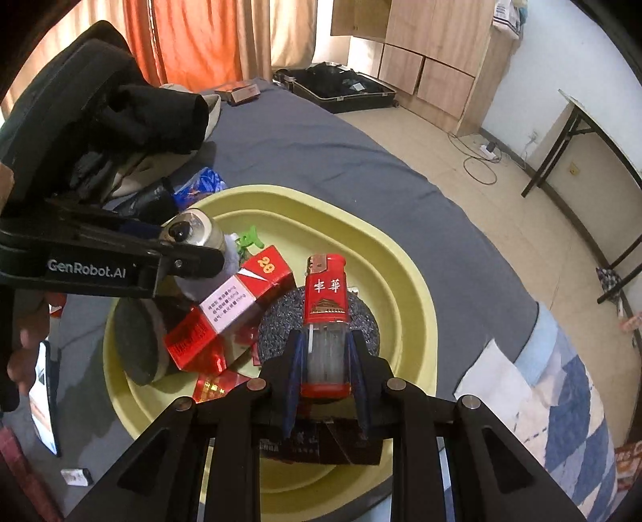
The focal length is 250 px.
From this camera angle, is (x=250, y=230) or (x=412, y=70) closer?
(x=250, y=230)

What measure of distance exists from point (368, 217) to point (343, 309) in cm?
13.9

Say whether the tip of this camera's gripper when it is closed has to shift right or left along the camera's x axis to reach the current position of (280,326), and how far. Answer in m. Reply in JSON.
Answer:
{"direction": "left", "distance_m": 0.030}

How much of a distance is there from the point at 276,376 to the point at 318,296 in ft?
0.193

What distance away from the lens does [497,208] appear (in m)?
0.970

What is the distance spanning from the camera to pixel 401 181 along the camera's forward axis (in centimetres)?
26.8

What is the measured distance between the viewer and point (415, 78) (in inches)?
46.41

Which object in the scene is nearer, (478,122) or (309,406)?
(309,406)

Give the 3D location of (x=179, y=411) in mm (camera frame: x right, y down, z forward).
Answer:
(-47, 44, 60)

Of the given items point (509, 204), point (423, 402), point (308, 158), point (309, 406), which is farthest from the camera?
point (509, 204)

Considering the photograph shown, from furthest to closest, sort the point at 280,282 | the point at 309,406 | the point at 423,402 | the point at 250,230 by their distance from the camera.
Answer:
the point at 250,230 → the point at 280,282 → the point at 309,406 → the point at 423,402

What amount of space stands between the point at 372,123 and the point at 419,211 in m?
1.313

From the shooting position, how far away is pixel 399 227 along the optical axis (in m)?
0.236

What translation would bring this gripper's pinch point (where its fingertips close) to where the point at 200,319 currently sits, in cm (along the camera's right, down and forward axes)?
(-8.3, -0.7, 1.7)

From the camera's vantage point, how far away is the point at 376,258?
0.193 m

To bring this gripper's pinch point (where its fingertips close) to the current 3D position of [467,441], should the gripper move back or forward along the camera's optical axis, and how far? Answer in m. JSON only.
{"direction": "back", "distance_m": 0.080}

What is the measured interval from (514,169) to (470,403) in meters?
1.821

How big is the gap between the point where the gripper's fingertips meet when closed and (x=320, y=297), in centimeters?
2.4

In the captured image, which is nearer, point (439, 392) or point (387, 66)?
point (439, 392)

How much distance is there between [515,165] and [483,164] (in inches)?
15.21

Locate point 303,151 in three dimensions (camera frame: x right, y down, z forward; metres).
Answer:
(-0.027, -0.158, 0.293)

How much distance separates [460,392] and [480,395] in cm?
2.1

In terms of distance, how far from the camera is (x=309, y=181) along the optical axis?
0.265 metres

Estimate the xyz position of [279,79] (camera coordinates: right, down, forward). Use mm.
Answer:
(-334, -1421, 1365)

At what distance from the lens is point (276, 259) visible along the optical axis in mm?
167

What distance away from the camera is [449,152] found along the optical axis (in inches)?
45.55

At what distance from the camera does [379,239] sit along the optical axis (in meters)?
0.191
